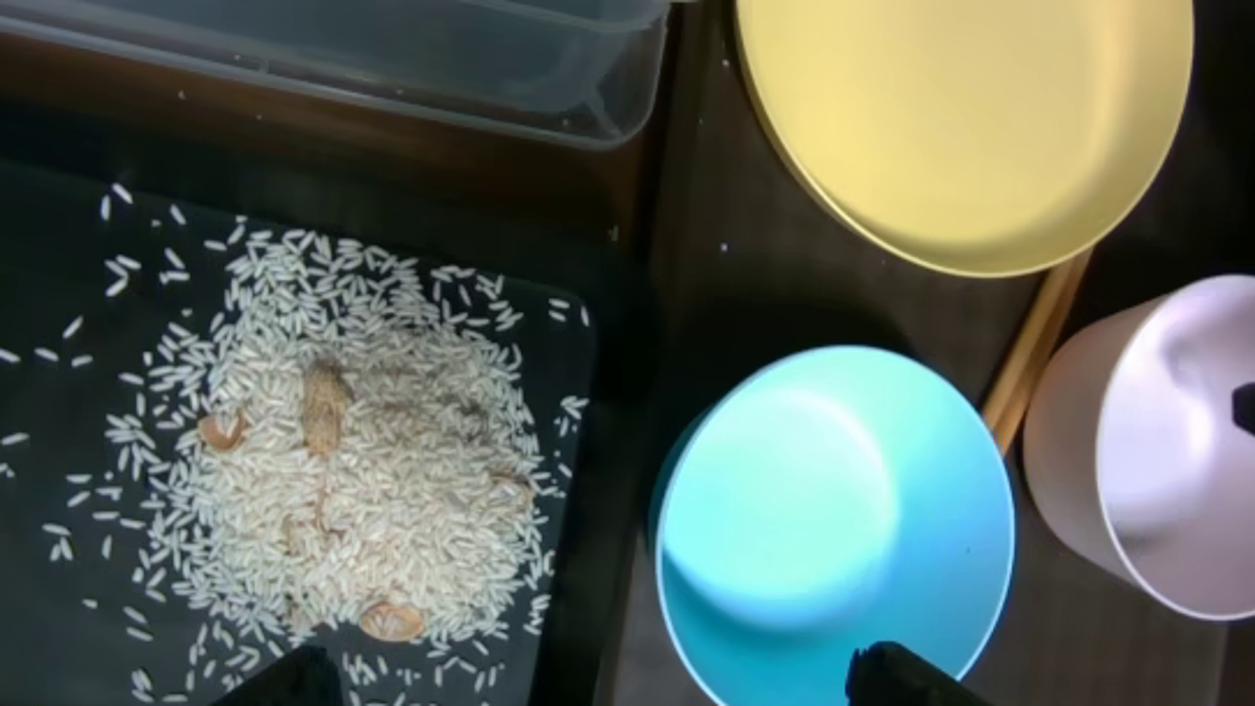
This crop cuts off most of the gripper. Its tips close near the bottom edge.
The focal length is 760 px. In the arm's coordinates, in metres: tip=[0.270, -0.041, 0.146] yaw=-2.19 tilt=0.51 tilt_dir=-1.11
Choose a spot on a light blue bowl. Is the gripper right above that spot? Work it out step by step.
Light blue bowl: at (834, 540)
Where the gripper would land: (469, 517)
Offset right in the picture ≈ 0.129 m
Offset up in the picture ≈ -0.012 m
Picture right, in the arm's axes = (cos(yaw), sin(yaw)) = (cos(-2.19), sin(-2.19)) = (-0.580, -0.814)
Picture up, in the arm's axes = (-sin(yaw), cos(yaw)) = (0.814, -0.580)
Move = offset right × picture right + offset up × picture up = 0.129 × (-0.580, -0.814) + (-0.012) × (0.814, -0.580) = (-0.085, -0.098) m
Goal = tip + move = (0.270, -0.041) + (-0.085, -0.098) = (0.185, -0.139) m
Distance to move = √((-0.085)² + (-0.098)²) = 0.130 m
Lined up (within 0.02 m)? 0.130 ≥ 0.02, so no
